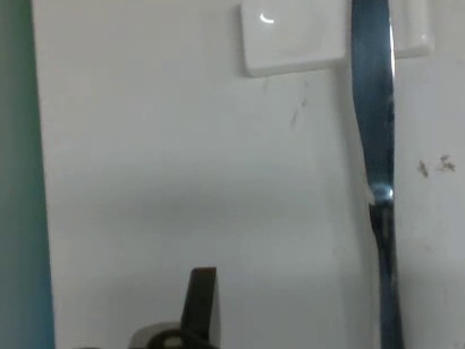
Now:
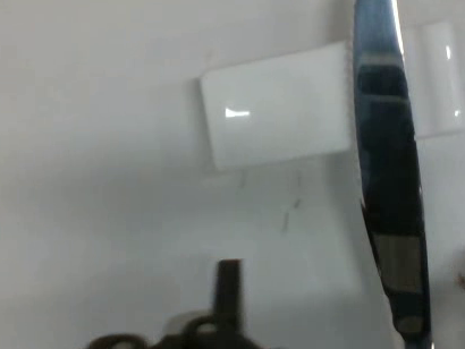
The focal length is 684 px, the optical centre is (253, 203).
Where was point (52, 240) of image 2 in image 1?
[120, 123]
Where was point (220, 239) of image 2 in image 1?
[245, 128]
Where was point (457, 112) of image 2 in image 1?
[424, 36]
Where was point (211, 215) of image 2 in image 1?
[240, 110]
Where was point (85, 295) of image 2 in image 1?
[141, 166]
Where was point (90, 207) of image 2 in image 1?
[150, 100]
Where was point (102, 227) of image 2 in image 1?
[158, 115]
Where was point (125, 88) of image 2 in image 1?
[184, 11]
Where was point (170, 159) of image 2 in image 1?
[213, 66]
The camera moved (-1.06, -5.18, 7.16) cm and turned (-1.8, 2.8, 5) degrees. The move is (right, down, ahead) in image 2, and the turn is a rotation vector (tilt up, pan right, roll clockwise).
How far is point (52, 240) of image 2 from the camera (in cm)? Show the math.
Match in image 1: (120, 123)
Lens distortion: small
Without the rotation = (120, 123) rotated by (1.8, -2.8, -5) degrees = (77, 114)
Shift in y = 114 - 240 = -126 px
Pixels from centre = 114 - 203 = -89 px
Depth = (focal length * move down - pixels from centre * move ahead) / shift = (684 * (-5.18) - (-89) * 7.16) / (-126) = (-3543.12 - (-637.24)) / (-126) = -2905.88 / (-126) = 23.1 cm
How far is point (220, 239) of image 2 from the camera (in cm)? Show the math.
Match in image 1: (245, 128)
Lens distortion: small
Without the rotation = (245, 128) rotated by (1.8, -2.8, -5) degrees = (204, 108)
Shift in y = 108 - 239 = -131 px
Pixels from centre = 108 - 203 = -95 px
Depth = (focal length * move down - pixels from centre * move ahead) / shift = (684 * (-5.18) - (-95) * 7.16) / (-131) = (-3543.12 - (-680.2)) / (-131) = -2862.92 / (-131) = 21.9 cm
